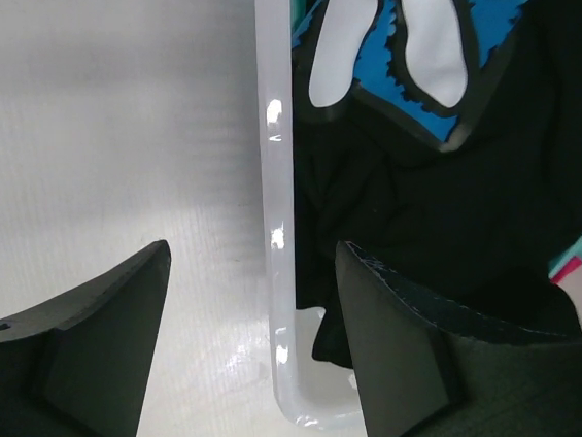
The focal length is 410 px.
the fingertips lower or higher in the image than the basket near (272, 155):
lower
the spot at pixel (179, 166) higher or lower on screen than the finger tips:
higher
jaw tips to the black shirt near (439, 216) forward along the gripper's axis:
4.7 cm
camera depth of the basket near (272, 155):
17.2 cm
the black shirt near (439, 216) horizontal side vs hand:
right
